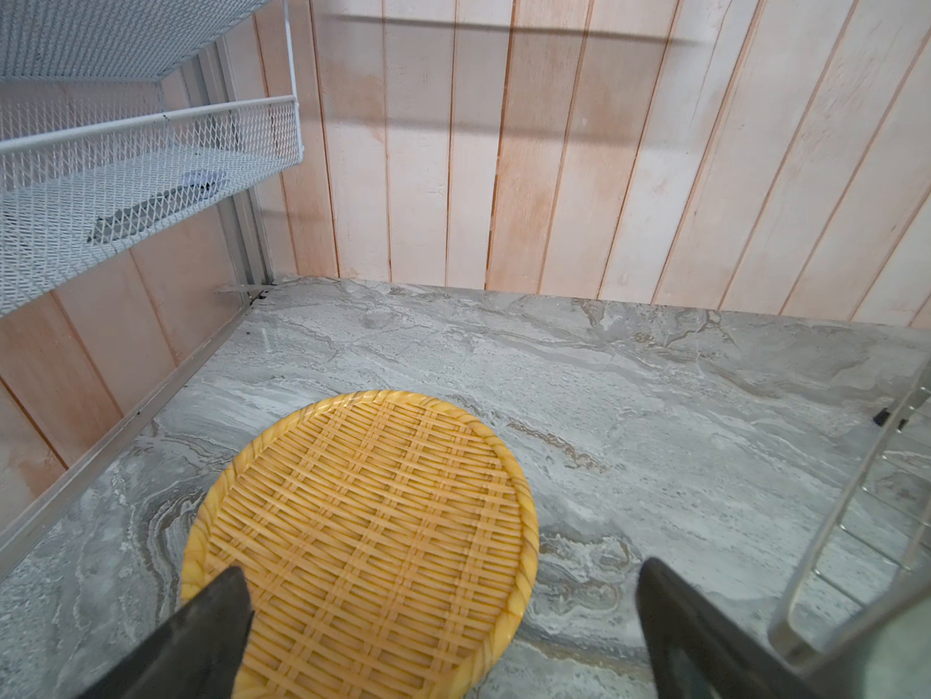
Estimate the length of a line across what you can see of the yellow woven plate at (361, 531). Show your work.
Physical size ≈ 17.4 cm
Edges: (187, 544), (539, 544)
Size in the image = 539 − 187 = 352 px
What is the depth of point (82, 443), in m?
0.30
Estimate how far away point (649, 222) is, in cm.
42.8
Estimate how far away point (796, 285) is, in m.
0.45
